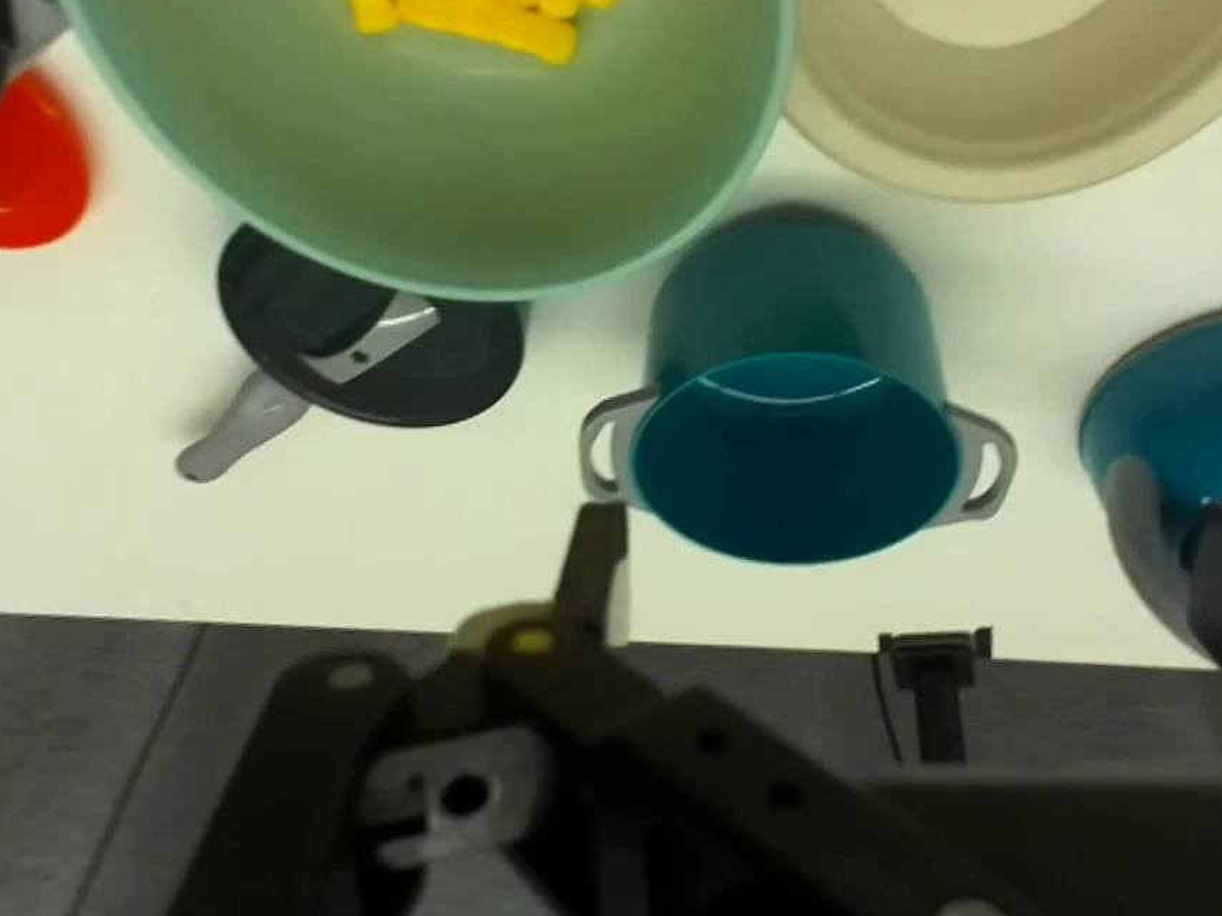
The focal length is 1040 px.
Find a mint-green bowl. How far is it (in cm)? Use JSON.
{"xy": [459, 168], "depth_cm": 31.1}
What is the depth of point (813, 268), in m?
0.35
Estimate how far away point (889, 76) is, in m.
0.32
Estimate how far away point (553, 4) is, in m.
0.30
